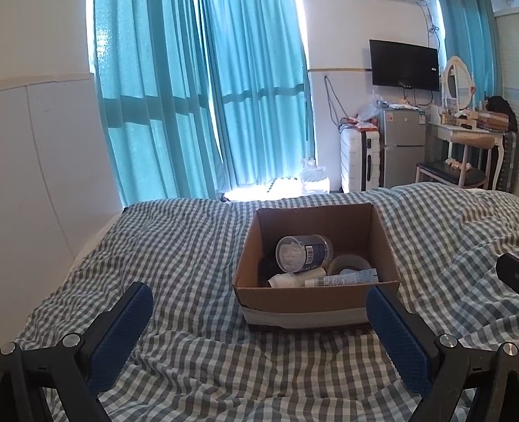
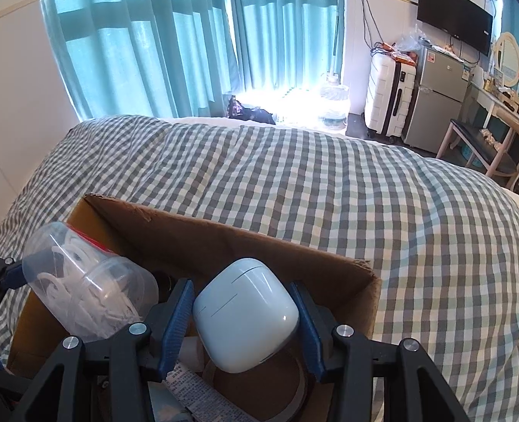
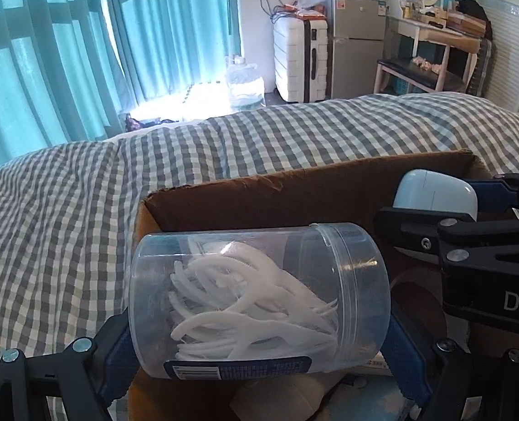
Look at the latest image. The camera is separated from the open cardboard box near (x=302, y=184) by 14.9 centimetres.
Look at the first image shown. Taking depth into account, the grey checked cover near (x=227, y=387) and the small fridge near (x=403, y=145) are 209.1 centimetres apart.
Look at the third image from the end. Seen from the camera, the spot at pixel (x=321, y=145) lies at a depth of 230.3 centimetres.
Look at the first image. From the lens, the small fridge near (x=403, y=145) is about 181.9 centimetres away.
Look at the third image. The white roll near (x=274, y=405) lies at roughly 12.6 centimetres from the camera.
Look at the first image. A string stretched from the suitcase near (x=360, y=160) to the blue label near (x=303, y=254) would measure 172.6 centimetres.
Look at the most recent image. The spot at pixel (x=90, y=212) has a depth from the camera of 27.7 centimetres.
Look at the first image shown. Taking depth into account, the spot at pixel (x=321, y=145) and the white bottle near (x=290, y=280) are 210.3 centimetres apart.
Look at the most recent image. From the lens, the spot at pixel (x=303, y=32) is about 138.9 centimetres away.
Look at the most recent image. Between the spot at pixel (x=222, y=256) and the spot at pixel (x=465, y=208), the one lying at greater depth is the spot at pixel (x=465, y=208).
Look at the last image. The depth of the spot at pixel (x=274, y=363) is 8.2 centimetres.
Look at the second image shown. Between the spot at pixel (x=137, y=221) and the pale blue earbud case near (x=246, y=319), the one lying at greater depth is the spot at pixel (x=137, y=221).
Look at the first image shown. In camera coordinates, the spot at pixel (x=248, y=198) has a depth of 227.3 centimetres.
